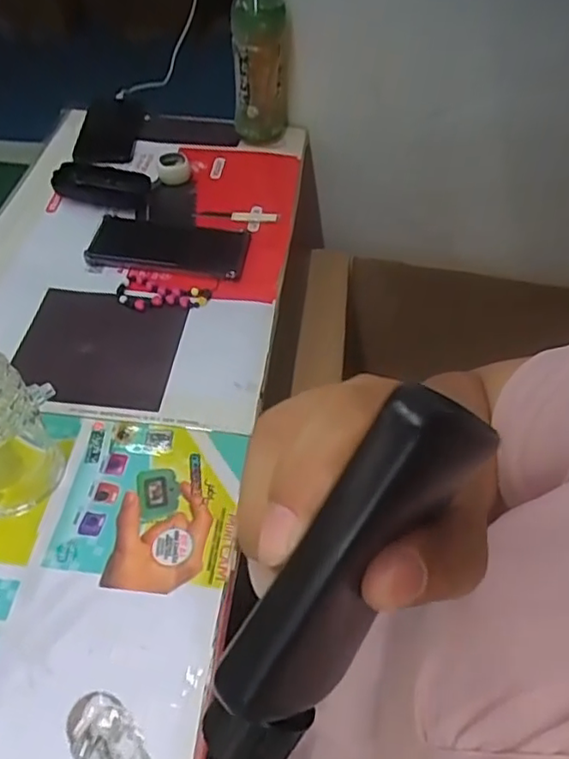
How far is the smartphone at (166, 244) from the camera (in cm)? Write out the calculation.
Opposite edges: (92, 240), (247, 255)
Physical size across the view ≈ 16.7 cm
Size in pixels = √((247 - 92)² + (255 - 240)²) = 156 px
Focal length ≈ 610 px
Depth = focal length · physical size / size in pixels = 610 · 16.7 / 156 = 65.3 cm
